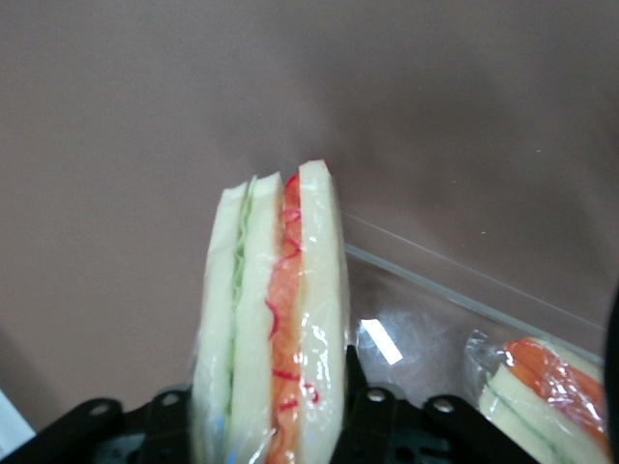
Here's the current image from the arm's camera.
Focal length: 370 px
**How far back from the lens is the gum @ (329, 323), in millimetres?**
I can't tell, because I don't see any gum.

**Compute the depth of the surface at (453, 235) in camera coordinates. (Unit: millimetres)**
Somewhere near 310 mm.

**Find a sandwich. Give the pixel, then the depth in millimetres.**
(276, 320), 121 mm

